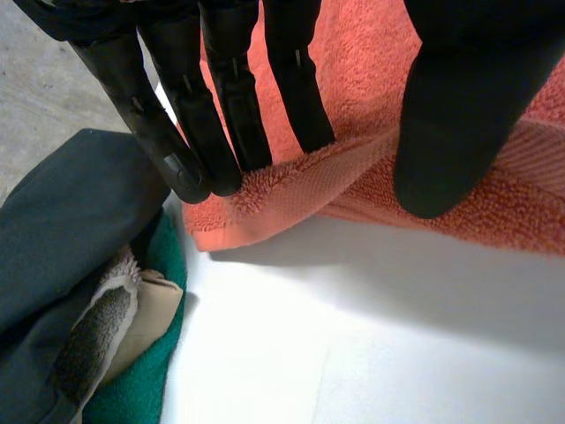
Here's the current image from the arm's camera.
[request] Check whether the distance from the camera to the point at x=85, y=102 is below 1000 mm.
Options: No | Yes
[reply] Yes
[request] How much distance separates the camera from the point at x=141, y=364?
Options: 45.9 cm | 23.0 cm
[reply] 23.0 cm
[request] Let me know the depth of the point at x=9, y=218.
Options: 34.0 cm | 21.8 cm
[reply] 21.8 cm
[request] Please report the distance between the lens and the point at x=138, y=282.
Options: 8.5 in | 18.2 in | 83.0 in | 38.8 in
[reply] 8.5 in
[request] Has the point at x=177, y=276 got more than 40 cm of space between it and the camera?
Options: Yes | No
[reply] No
